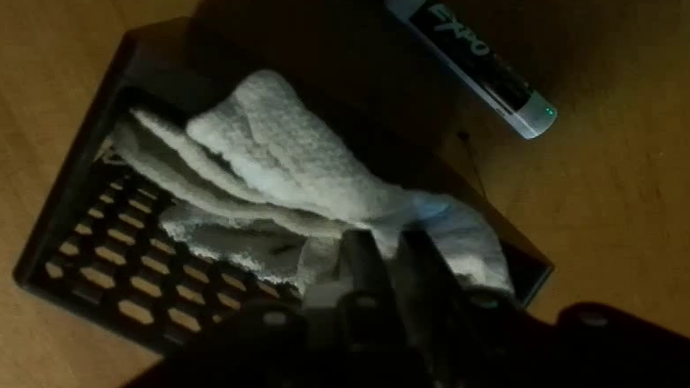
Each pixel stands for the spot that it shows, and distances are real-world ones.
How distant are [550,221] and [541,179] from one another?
0.89 inches

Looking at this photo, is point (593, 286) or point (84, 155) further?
point (593, 286)

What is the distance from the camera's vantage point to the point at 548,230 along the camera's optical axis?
1.104 feet

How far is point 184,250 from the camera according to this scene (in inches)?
9.82

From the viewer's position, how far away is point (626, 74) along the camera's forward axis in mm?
317

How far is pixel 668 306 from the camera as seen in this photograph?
14.01 inches

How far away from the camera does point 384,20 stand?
29.7cm

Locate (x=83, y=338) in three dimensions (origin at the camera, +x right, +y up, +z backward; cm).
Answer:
(-13.5, -7.5, -32.6)

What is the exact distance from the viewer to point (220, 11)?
0.287 meters

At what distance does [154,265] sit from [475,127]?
0.166 m

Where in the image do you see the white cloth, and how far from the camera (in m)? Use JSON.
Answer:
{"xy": [296, 149], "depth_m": 0.164}

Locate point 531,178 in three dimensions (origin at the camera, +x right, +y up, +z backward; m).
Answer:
(0.089, 0.007, -0.328)

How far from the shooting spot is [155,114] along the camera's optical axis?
176mm

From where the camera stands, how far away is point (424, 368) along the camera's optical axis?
0.324 ft

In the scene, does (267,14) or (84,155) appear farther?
(267,14)

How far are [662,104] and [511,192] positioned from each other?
3.11 inches

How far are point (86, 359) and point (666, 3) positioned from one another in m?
0.328

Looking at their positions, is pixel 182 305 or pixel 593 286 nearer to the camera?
pixel 182 305
